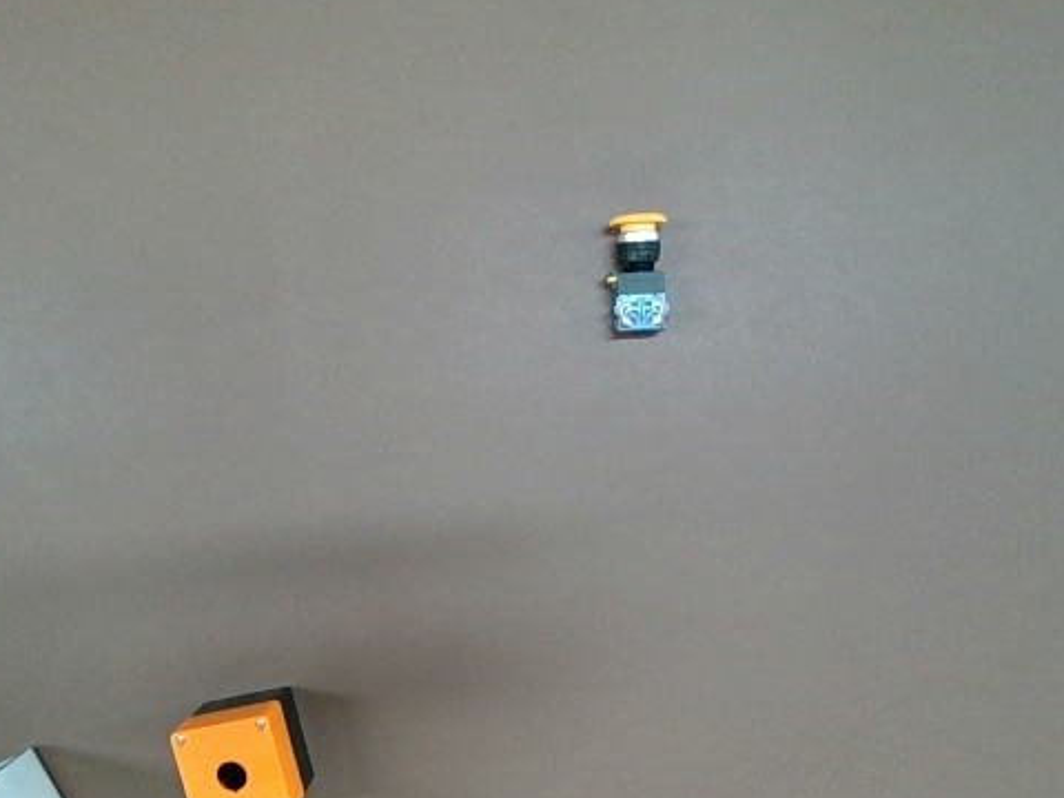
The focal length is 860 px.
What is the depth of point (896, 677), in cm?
64.2
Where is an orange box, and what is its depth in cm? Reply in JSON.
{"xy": [240, 750], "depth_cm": 59.6}
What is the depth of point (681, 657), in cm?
64.3
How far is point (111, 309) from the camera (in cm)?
61.3
